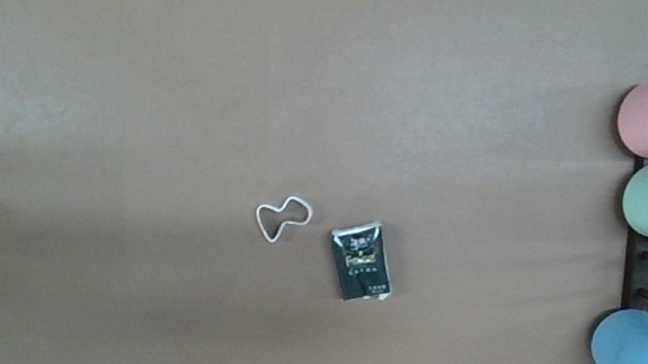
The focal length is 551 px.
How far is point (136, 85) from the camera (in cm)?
55.8
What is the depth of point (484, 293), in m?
0.59
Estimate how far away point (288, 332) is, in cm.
60.6
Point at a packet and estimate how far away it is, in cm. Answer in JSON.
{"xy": [366, 264], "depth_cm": 56.3}
